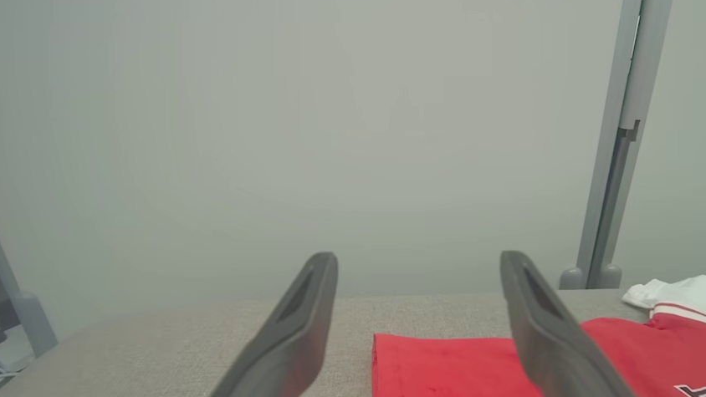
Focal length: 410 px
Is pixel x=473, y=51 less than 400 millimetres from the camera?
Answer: No.
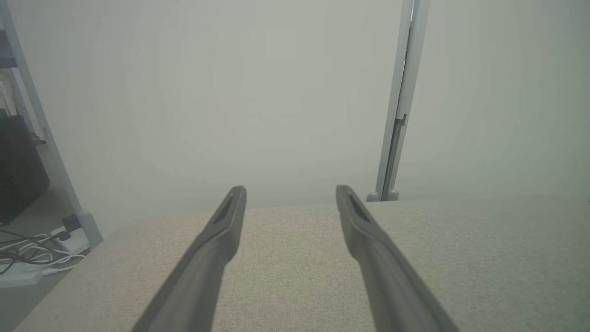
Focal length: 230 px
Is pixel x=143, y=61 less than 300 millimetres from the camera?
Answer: No.
